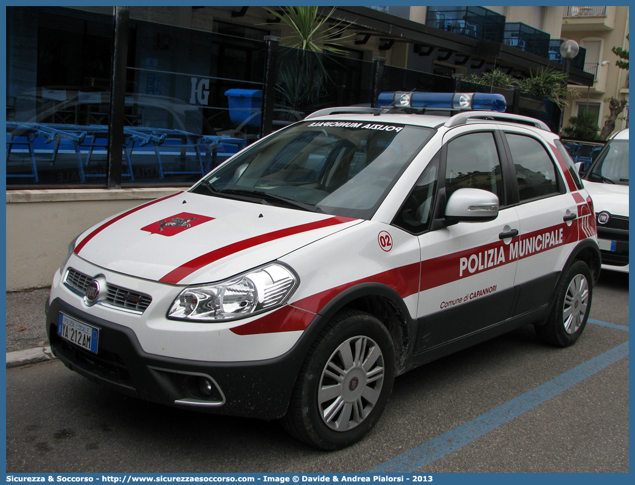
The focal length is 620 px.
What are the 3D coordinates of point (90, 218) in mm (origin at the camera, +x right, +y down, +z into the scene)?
(-2212, -234, 6031)

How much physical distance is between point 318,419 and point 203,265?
946 millimetres

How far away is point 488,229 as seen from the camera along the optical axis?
397cm

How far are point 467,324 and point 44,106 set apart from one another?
4.46 m

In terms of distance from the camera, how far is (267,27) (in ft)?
42.9

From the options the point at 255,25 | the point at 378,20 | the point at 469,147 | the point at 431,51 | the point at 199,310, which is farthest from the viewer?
the point at 431,51

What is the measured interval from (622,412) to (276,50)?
222 inches

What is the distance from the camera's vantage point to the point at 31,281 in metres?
5.68

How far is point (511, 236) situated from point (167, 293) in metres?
2.40

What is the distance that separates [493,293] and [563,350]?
139 centimetres

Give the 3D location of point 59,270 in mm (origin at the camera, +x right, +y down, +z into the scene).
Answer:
(-1468, 157, 3521)

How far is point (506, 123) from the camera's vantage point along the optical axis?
4.57 meters

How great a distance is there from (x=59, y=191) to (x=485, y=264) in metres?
4.05

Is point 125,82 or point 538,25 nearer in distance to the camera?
point 125,82

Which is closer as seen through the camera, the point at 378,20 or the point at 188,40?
the point at 188,40

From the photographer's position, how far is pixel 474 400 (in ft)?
13.0

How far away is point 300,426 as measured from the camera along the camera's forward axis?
3.02 meters

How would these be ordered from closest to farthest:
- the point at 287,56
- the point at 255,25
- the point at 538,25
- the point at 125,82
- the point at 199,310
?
1. the point at 199,310
2. the point at 125,82
3. the point at 287,56
4. the point at 255,25
5. the point at 538,25

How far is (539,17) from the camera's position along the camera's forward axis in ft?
84.9

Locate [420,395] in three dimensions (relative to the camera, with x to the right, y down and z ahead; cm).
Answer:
(66, 98, 398)

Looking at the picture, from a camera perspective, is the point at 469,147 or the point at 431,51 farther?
the point at 431,51

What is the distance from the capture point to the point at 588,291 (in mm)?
5195

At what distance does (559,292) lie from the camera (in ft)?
15.7
